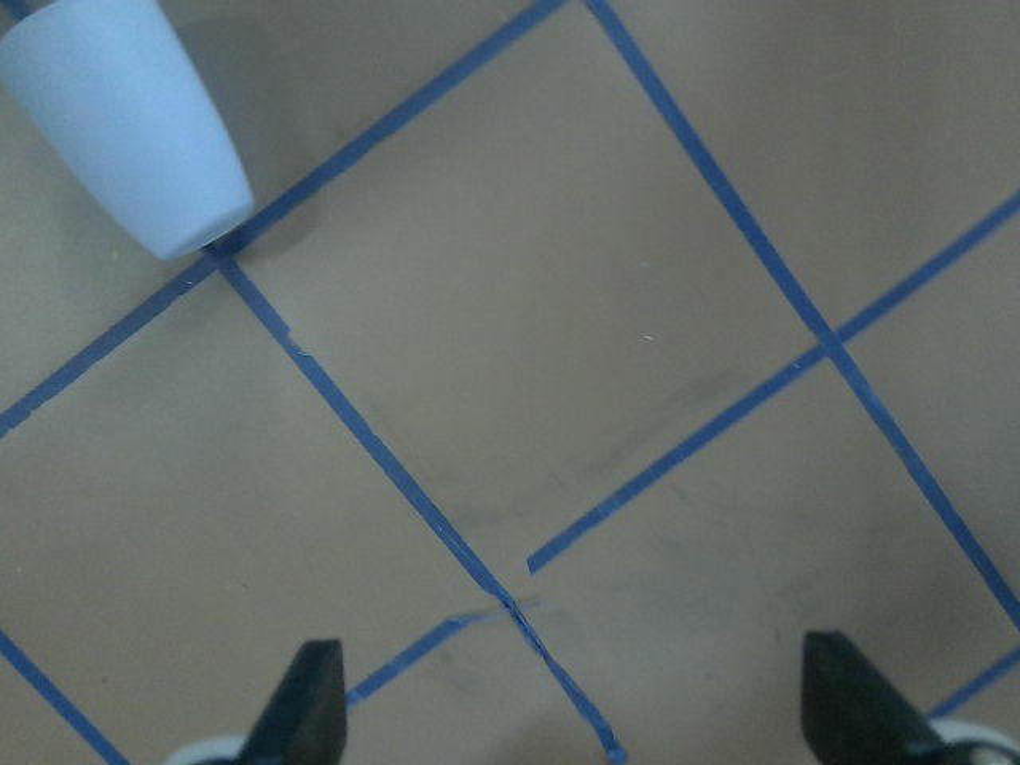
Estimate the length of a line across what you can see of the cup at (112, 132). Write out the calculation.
True size: about 7.0 cm
Opposite edges: (64, 161), (199, 81)
Size in pixels = sqrt((199 - 64)^2 + (161 - 81)^2) = 157 px
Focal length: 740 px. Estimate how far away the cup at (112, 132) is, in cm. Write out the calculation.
Depth = focal length * true size / size in pixels = 740 * 7.0 / 157 = 33.0 cm
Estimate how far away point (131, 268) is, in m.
0.396
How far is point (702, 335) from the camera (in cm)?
41.9
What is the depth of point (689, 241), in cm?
41.2
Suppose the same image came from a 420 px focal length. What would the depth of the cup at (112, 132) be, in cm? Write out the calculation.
Depth = focal length * true size / size in pixels = 420 * 7.0 / 157 = 18.7 cm
